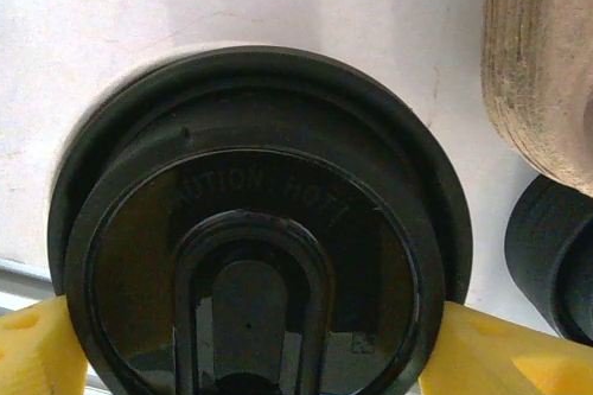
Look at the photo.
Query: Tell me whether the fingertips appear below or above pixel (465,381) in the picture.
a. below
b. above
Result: b.
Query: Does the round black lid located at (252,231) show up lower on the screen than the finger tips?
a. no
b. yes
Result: a.
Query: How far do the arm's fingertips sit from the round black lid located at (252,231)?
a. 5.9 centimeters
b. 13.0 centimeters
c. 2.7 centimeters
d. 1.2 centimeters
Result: c.
